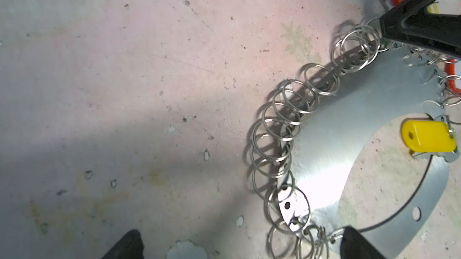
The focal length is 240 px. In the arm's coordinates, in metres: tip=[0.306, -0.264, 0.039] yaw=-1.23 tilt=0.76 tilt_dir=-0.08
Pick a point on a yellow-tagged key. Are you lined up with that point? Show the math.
Yellow-tagged key: pixel (427, 135)
Spot straight below the gripper: (216, 223)
Offset right in the picture: about 0.156 m
Offset up in the picture: about 0.043 m
Picture right, in the arm's axes = (cos(yaw), sin(yaw)) = (cos(-1.23), sin(-1.23)) = (0.334, -0.942)
Picture up, in the arm's axes = (-sin(yaw), cos(yaw)) = (0.942, 0.334)
Move = offset right * picture right + offset up * picture up = 0.156 * (0.334, -0.942) + 0.043 * (0.942, 0.334) = (0.093, -0.133) m
Target = tip + move = (0.306, -0.264) + (0.093, -0.133) = (0.399, -0.397) m
Distance to move = sqrt(0.093^2 + (-0.133)^2) = 0.162 m
Lined up (within 0.02 m)? 0.162 >= 0.02, so no
